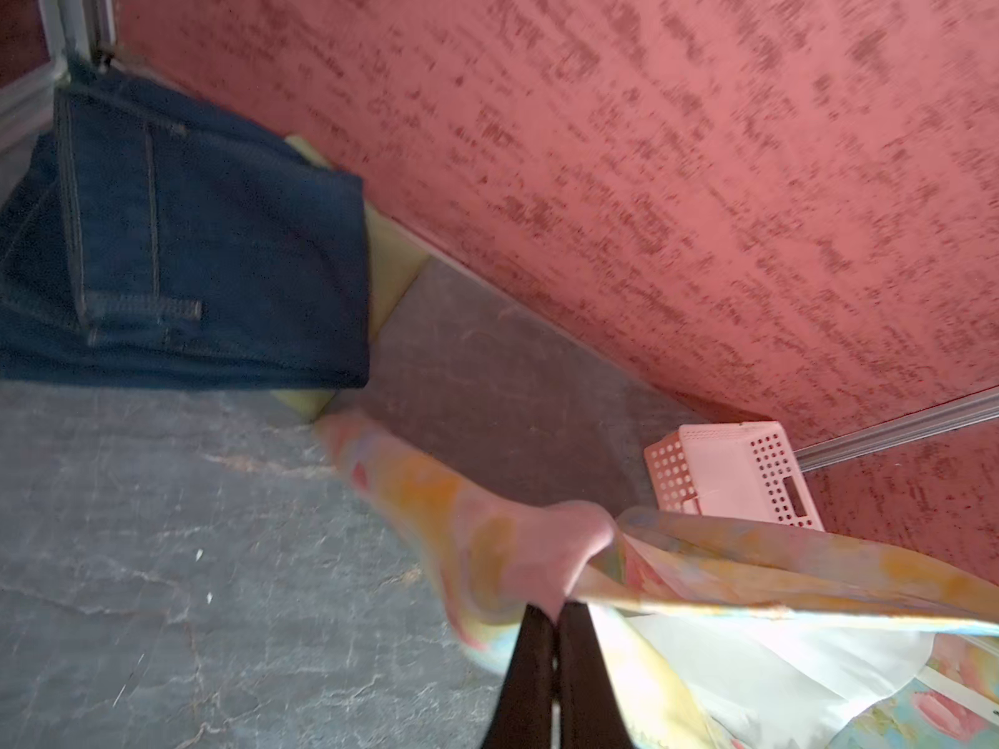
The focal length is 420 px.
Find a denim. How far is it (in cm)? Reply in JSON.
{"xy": [170, 256], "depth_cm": 30.3}
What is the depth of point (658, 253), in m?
0.540
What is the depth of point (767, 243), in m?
0.511
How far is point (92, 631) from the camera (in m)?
0.258
